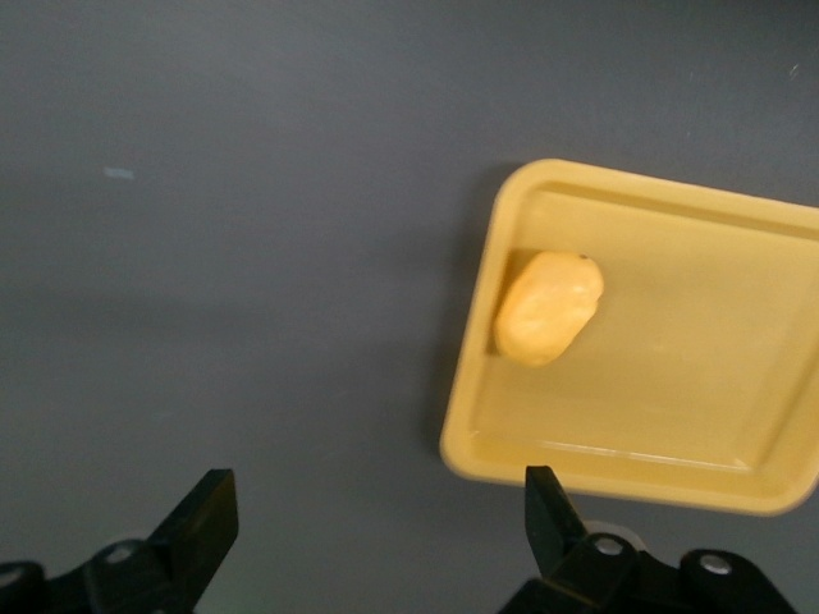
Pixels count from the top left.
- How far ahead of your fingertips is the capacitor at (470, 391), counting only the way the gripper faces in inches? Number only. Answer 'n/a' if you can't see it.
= n/a
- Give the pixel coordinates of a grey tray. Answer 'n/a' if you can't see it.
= n/a
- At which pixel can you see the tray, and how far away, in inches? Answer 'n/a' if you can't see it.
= (678, 409), 16.6 inches
